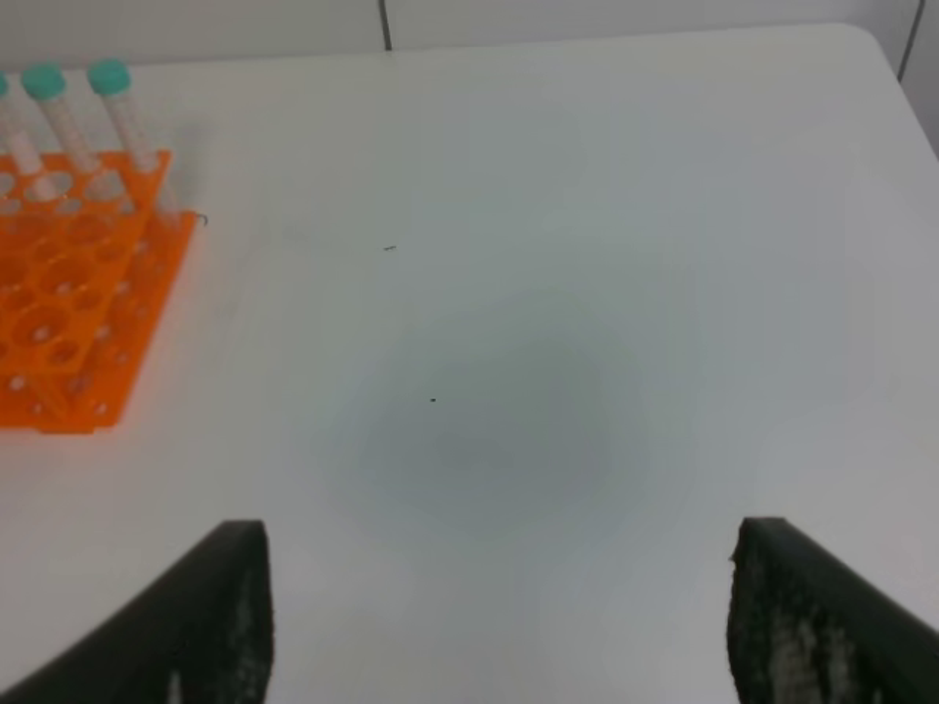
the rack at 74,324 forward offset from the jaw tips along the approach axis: 32 centimeters
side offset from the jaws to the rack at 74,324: 19 centimeters left
